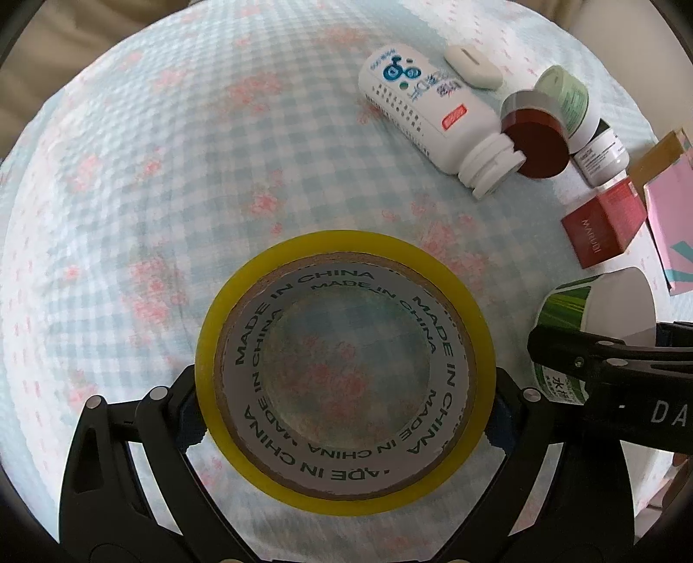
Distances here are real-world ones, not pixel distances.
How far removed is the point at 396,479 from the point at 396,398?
0.138ft

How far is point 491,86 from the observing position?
0.533 ft

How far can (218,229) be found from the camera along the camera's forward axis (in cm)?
12.4

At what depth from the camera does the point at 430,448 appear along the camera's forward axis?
0.244 ft

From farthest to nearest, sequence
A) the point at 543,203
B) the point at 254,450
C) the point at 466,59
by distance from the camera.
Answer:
the point at 466,59
the point at 543,203
the point at 254,450

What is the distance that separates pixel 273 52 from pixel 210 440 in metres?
0.278

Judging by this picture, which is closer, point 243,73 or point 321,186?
point 321,186

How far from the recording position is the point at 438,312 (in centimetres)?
8.7

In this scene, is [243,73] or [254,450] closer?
[254,450]

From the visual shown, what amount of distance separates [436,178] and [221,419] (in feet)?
0.497

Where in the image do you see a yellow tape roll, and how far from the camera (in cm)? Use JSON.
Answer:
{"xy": [203, 381], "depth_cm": 7.5}

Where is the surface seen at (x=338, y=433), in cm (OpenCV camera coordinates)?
(-0.4, 7.2, 10.1)

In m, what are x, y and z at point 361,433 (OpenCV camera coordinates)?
(0.006, 0.072, 0.102)

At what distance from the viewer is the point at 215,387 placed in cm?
7.5

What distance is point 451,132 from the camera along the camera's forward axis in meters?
0.113

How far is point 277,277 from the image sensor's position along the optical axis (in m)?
0.085

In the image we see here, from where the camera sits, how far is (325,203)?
0.130 meters

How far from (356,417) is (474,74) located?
0.256 m

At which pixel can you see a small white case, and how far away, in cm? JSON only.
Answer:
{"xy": [471, 67], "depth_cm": 16.2}
